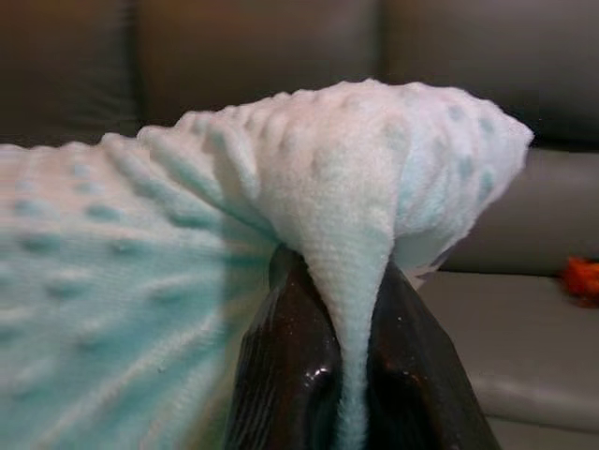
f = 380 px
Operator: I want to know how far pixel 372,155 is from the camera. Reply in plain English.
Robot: 3.2 in, roughly.
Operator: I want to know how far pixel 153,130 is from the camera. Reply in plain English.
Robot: 5.3 in, roughly.
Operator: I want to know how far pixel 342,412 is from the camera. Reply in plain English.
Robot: 2.5 in, roughly.
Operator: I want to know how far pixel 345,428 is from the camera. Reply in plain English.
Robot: 2.5 in, roughly.
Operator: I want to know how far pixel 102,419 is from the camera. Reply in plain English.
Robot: 3.2 in, roughly.
